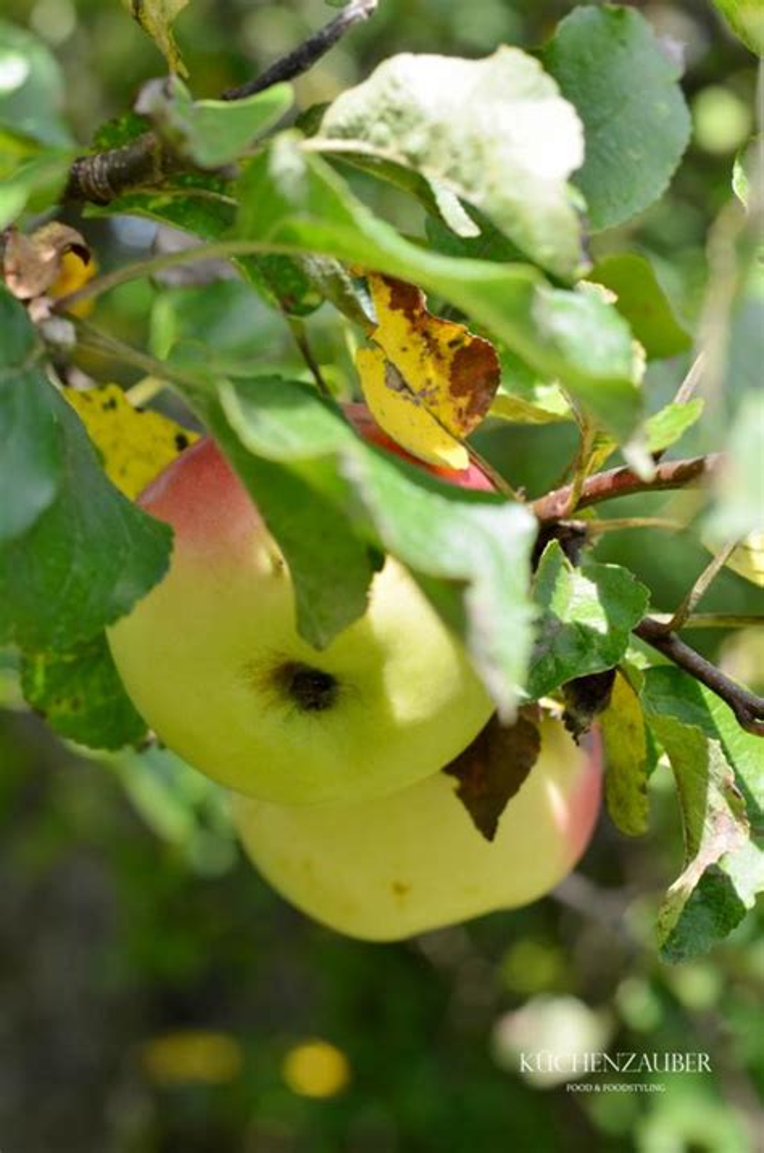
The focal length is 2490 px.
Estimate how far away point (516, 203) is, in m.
0.412
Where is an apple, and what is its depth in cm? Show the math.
Location: (269, 673)
Opposite edges: (141, 502), (440, 766)
Size in the image = sqrt((440 - 141)**2 + (766 - 502)**2) = 399 px
True size ~ 7.6 cm
Distance from the camera = focal length * true size / size in the image = 2490 * 7.6 / 399 = 47.4 cm
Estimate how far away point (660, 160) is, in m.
0.481
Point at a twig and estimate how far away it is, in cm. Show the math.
Location: (626, 484)
Opposite edges: (531, 507), (721, 462)
Size in the image = sqrt((721 - 531)**2 + (507 - 462)**2) = 195 px
True size ~ 3.8 cm
Distance from the camera = focal length * true size / size in the image = 2490 * 3.8 / 195 = 48.5 cm
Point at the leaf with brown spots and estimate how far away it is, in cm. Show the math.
Location: (424, 374)
Opposite edges: (384, 276), (463, 468)
Size in the image = sqrt((463 - 384)**2 + (468 - 276)**2) = 208 px
True size ~ 4.0 cm
Distance from the camera = focal length * true size / size in the image = 2490 * 4.0 / 208 = 47.9 cm
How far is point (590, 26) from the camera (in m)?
0.476
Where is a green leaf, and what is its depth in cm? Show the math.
Location: (471, 286)
Opposite edges: (245, 173), (639, 392)
Size in the image = sqrt((639 - 245)**2 + (392 - 173)**2) = 451 px
True size ~ 7.1 cm
Distance from the camera = focal length * true size / size in the image = 2490 * 7.1 / 451 = 39.2 cm
